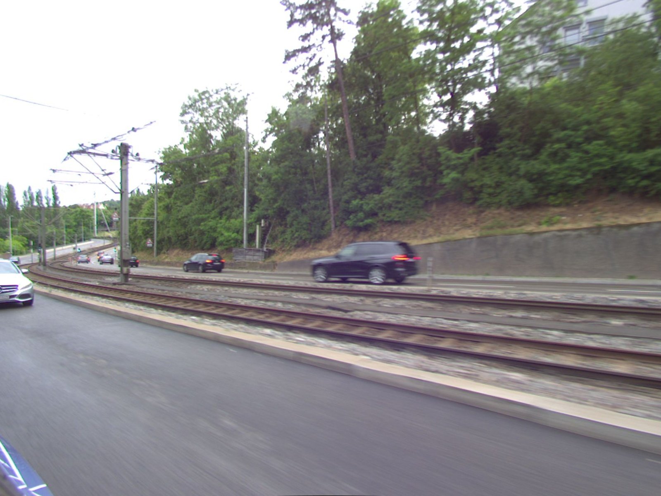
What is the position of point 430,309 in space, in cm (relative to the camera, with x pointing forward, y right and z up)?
(996, 241, -144)

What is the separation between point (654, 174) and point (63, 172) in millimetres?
26337

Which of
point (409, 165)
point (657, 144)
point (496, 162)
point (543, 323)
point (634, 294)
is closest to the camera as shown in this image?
point (543, 323)

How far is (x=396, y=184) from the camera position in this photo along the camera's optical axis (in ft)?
82.8

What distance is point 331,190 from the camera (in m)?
34.7

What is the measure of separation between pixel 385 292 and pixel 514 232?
914 centimetres

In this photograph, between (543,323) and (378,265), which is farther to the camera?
(378,265)

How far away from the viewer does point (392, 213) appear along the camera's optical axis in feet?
85.5

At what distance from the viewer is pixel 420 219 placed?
2497cm

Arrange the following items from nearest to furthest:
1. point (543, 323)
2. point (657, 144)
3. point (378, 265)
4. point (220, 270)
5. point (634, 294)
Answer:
point (543, 323)
point (634, 294)
point (378, 265)
point (657, 144)
point (220, 270)

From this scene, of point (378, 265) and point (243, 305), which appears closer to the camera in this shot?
point (243, 305)

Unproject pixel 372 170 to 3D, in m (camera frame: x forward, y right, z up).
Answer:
(28.28, 2.85, 5.17)

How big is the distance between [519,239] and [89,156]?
2074cm

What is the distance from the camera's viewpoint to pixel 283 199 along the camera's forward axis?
28.0 meters

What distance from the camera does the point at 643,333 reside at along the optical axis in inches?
268

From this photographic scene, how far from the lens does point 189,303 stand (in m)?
13.8

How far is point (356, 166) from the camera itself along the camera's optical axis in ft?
92.5

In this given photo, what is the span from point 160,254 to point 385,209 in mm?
38982

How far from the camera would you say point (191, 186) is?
44742 millimetres

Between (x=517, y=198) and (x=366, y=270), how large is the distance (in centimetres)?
974

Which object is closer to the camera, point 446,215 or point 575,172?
point 575,172

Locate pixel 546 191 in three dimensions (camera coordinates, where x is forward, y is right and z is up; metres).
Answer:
(21.24, 11.14, 2.86)

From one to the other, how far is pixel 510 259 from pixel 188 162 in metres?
35.7
